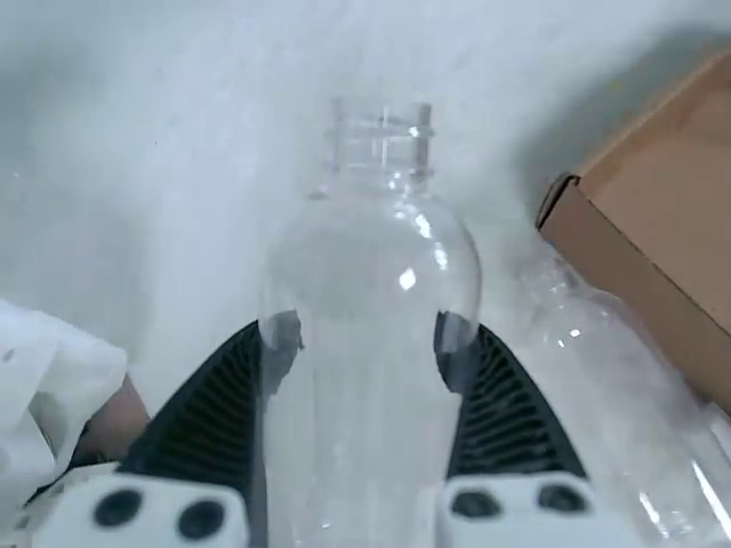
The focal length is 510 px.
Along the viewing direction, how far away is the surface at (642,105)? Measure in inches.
Roughly 10.2 in from the viewpoint.
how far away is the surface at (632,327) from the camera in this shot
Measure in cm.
Its depth is about 21.7 cm.
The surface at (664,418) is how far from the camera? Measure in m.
That's 0.205 m.
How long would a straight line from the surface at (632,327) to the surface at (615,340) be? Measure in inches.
Estimated: 0.4 in.
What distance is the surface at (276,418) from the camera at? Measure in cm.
It's 11.5 cm away.
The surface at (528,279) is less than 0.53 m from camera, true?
yes
